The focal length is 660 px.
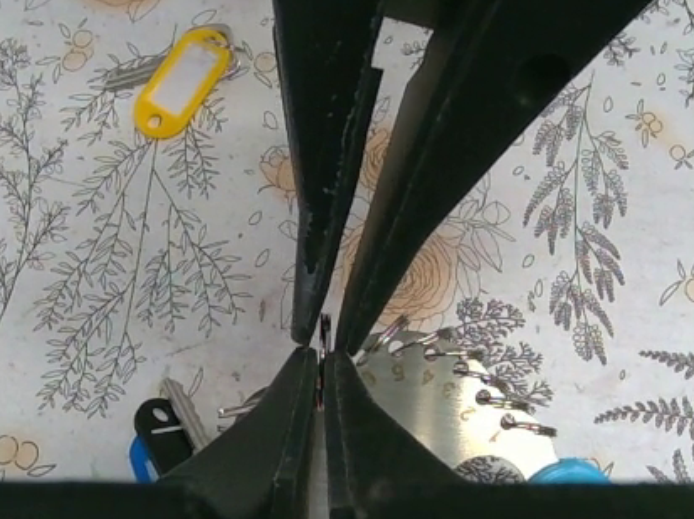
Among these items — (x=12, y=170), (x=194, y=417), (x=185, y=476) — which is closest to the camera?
(x=185, y=476)

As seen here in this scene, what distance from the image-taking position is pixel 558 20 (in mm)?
89

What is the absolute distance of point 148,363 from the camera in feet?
0.729

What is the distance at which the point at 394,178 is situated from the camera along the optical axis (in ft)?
0.396

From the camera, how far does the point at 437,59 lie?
0.108 meters

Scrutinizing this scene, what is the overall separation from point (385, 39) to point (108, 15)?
0.113 m

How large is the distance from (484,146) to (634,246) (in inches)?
5.75

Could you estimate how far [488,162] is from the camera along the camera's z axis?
111mm

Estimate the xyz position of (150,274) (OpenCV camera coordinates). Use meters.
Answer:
(-0.070, 0.005, 0.231)

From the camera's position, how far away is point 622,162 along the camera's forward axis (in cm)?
24.1

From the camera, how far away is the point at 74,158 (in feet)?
0.805

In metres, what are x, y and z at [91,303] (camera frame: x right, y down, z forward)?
(-0.090, 0.015, 0.229)

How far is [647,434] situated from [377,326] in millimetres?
95

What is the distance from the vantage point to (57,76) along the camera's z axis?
256mm

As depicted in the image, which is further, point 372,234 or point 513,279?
point 513,279

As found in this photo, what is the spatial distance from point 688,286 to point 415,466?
18.2 centimetres

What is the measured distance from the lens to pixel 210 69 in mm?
252

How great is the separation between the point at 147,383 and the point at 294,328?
0.097 meters

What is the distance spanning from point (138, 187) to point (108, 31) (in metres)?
0.071

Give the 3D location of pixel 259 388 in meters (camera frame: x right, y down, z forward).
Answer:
(-0.030, 0.044, 0.219)

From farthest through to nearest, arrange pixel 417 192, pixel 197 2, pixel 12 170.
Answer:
pixel 197 2
pixel 12 170
pixel 417 192
